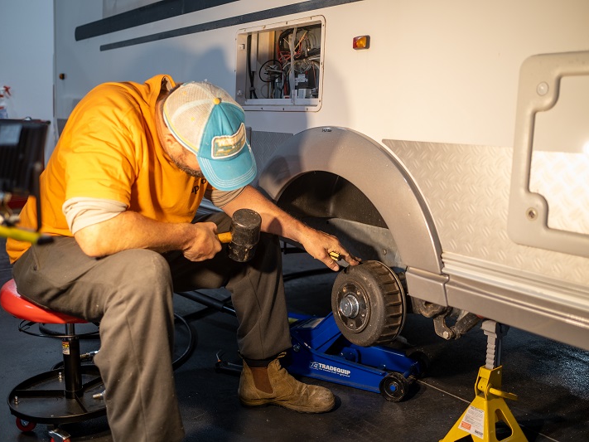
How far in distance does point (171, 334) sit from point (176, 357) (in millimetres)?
1188

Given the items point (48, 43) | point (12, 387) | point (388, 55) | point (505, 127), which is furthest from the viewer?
point (48, 43)

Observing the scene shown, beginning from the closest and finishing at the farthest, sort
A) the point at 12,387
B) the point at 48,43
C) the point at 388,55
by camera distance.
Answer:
1. the point at 388,55
2. the point at 12,387
3. the point at 48,43

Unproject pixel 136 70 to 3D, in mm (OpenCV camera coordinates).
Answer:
(-890, -843, 3602)

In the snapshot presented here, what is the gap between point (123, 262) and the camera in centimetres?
184

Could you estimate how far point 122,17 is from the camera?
3.70m

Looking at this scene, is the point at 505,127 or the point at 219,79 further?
the point at 219,79

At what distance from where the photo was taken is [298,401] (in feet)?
7.94

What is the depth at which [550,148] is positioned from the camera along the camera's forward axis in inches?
64.9

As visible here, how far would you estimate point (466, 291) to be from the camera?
191 cm

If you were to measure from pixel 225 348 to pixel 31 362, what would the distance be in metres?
0.87

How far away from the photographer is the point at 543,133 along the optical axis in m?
1.66

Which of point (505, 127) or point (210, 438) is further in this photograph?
point (210, 438)

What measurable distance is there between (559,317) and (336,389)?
1.18 meters

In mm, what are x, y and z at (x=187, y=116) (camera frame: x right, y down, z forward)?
(-322, -314, 1928)

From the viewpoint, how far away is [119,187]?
1.84 metres

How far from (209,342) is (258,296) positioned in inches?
34.9

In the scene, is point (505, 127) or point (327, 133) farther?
point (327, 133)

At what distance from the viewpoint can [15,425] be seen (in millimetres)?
2329

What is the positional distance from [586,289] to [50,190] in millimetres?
1622

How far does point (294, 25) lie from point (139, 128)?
81 cm

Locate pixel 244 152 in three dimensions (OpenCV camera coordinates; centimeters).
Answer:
(-16, -22, 203)

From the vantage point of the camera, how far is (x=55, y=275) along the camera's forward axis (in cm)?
194
